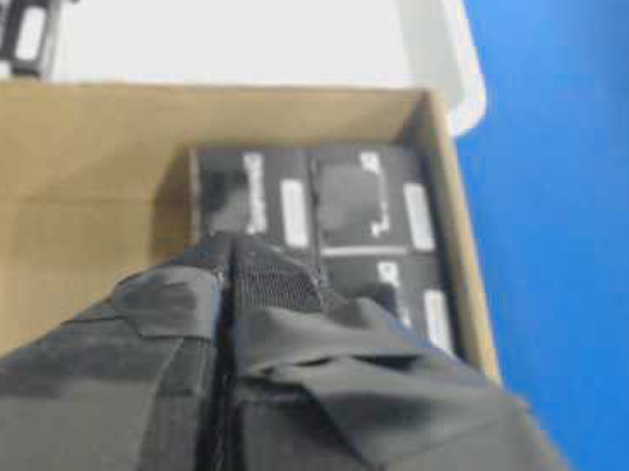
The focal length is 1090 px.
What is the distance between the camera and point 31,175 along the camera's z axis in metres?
0.48

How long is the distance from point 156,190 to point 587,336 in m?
0.20

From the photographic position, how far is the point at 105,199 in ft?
1.64

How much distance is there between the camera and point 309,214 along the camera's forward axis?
1.462 feet

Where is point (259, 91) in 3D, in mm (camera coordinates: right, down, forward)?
(-23, -61, 458)

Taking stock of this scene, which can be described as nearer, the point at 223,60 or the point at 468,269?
the point at 468,269

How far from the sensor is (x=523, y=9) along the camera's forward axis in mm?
638

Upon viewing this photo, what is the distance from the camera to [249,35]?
1.947ft

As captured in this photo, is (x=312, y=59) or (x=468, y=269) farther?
(x=312, y=59)

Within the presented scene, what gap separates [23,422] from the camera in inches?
3.32

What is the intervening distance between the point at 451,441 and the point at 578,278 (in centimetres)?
43.4

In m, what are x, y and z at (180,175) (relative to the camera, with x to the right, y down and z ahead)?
(-0.061, -0.027, 0.493)

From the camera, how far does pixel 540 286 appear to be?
498 millimetres

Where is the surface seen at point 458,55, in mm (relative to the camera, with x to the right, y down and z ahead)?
(70, -87, 535)

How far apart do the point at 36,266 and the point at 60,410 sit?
1.306 ft

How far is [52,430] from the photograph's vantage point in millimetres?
83

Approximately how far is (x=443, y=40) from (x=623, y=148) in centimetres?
10.7

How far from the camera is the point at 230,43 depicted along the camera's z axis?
0.59m

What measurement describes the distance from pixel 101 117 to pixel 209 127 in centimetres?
4.7

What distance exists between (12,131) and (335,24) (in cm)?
21.4
